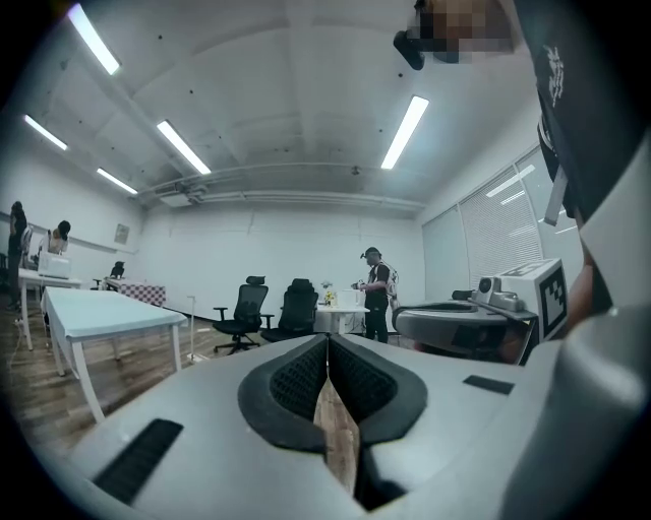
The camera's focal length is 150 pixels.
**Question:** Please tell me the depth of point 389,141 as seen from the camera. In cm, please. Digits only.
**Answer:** 239

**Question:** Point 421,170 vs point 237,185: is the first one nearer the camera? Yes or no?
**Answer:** yes

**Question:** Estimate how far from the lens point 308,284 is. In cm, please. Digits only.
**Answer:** 226

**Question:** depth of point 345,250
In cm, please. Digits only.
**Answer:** 316

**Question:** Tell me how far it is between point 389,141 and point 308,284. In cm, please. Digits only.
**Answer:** 303

